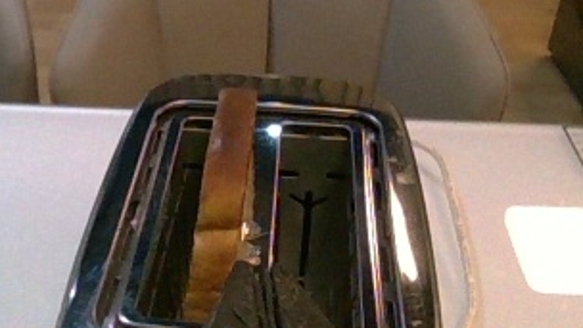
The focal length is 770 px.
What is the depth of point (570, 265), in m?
0.591
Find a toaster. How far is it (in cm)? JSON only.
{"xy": [405, 281], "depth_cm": 31.5}
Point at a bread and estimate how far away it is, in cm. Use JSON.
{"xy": [225, 165], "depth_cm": 33.2}
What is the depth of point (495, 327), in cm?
54.0
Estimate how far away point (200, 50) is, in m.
0.912
